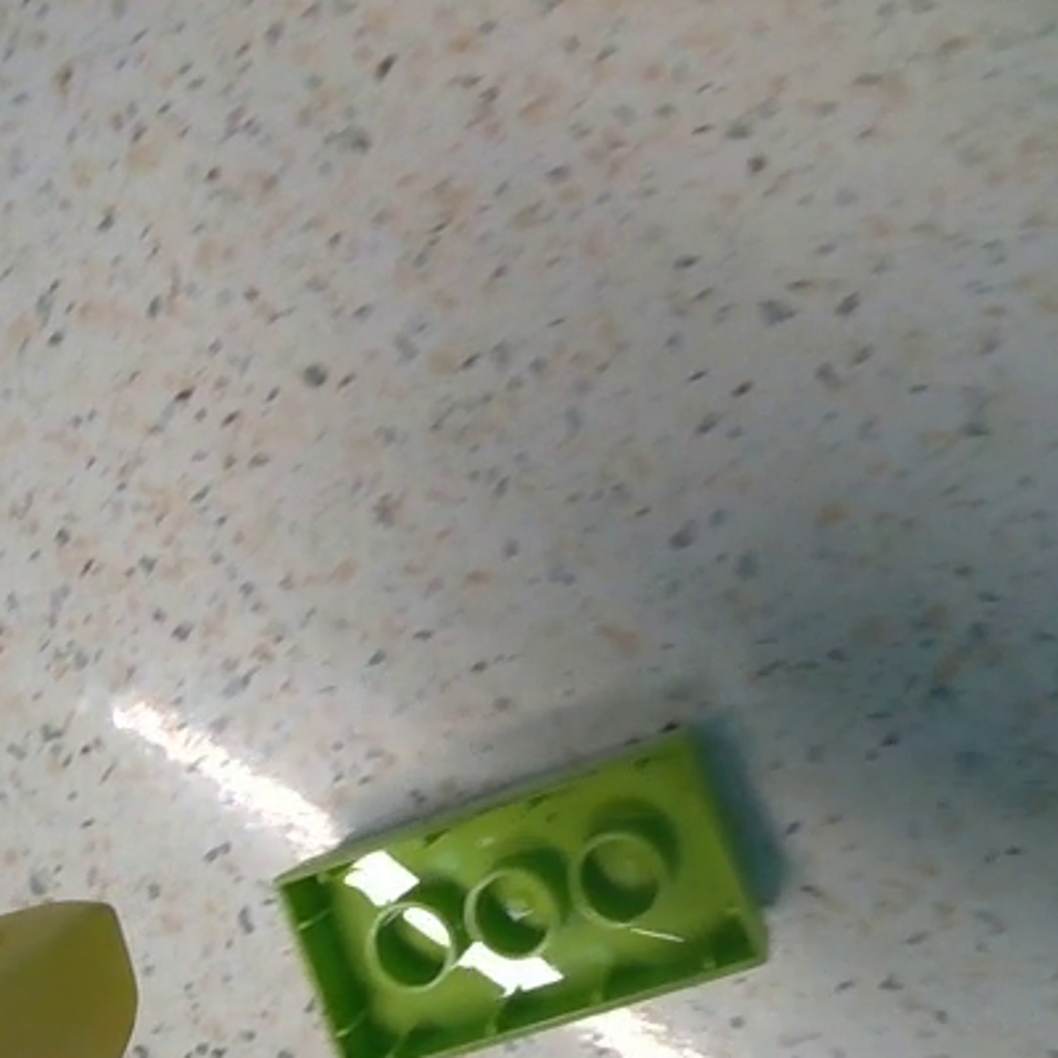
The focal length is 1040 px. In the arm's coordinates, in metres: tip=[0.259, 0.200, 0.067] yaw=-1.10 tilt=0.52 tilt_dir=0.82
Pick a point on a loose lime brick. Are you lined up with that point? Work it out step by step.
Loose lime brick: at (521, 937)
Going straight down, the gripper lands at: (684, 833)
Offset right in the picture ≈ -0.022 m
Offset up in the picture ≈ -0.015 m
Picture right, in the arm's axes = (cos(yaw), sin(yaw)) = (cos(-1.10), sin(-1.10)) = (0.454, -0.891)
Picture up, in the arm's axes = (-sin(yaw), cos(yaw)) = (0.891, 0.454)
Move = offset right · picture right + offset up · picture up = -0.022 · (0.454, -0.891) + (-0.015) · (0.891, 0.454) = (-0.023, 0.013) m
New position = tip + move = (0.259, 0.200) + (-0.023, 0.013) = (0.236, 0.213) m
Length of the move = √((-0.023)² + 0.013²) = 0.026 m
Lined up (within 0.02 m)? 0.026 ≥ 0.02, so no
